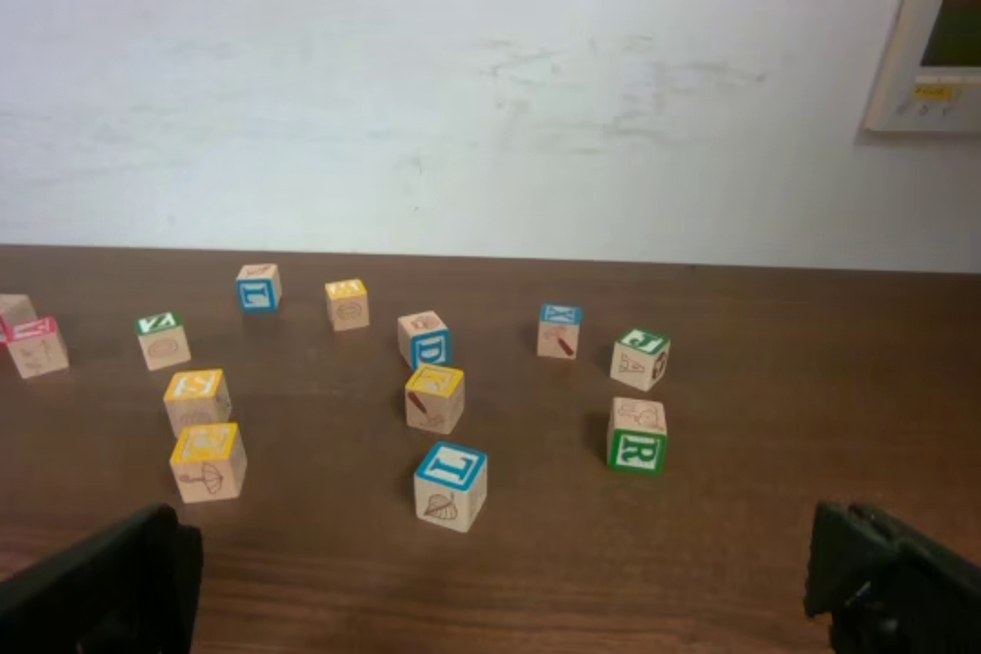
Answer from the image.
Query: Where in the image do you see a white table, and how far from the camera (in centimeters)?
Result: I don't see any white table in this image.
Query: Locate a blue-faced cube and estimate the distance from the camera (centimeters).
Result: column 449, row 485, 29.8 centimetres
